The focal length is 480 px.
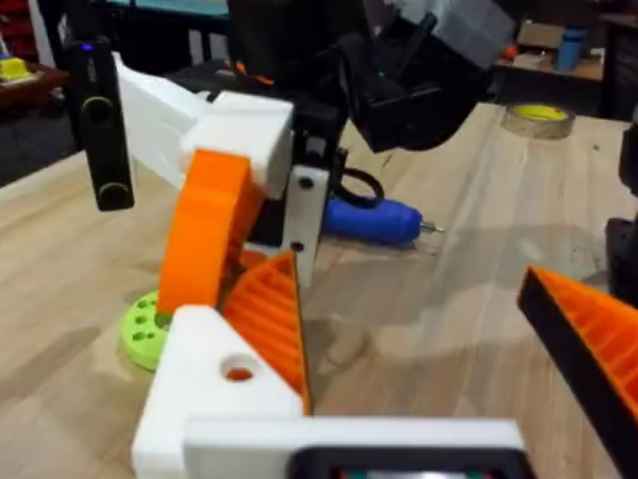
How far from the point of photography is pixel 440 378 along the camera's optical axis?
14.51 inches

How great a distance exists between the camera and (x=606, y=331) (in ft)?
0.473

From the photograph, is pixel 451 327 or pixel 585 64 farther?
pixel 585 64

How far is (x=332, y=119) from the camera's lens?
22.5 centimetres

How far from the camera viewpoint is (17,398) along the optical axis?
0.340 metres

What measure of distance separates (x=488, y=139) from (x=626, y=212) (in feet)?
0.803

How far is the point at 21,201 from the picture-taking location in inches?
23.03

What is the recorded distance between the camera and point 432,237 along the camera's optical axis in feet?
1.750

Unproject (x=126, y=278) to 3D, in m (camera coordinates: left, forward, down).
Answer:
(0.185, 0.459, 0.038)

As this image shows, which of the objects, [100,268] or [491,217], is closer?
[100,268]

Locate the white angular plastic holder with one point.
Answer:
(210, 386)

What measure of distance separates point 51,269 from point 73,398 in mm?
176

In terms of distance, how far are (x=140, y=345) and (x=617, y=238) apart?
0.480 m

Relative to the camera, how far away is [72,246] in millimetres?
502

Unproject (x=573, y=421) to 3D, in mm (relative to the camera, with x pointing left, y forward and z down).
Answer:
(-176, 341, 125)

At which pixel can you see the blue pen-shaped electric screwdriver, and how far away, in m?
(370, 218), 0.495 m

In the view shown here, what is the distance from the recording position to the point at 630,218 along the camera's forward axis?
57.4cm

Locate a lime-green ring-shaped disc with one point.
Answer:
(144,326)

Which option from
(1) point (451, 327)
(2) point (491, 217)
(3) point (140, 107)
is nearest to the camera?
(3) point (140, 107)

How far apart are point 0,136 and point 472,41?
363.3 centimetres
